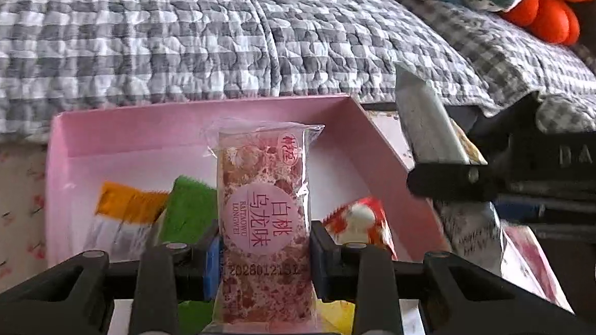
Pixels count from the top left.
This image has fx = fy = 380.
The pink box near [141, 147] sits 287 millimetres from the camera.
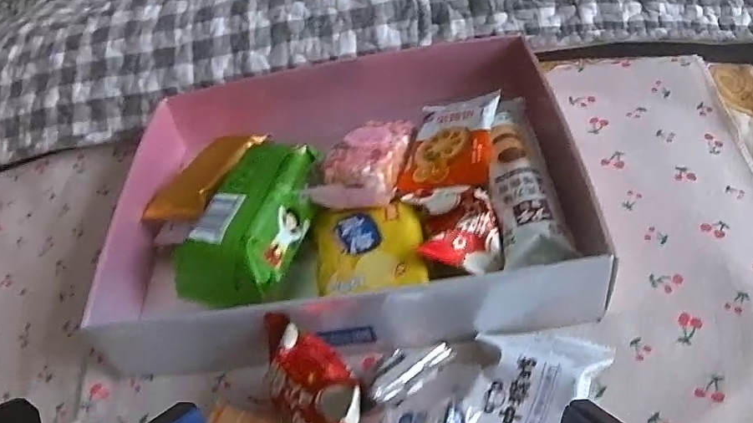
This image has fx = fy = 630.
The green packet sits 294 millimetres from the camera.
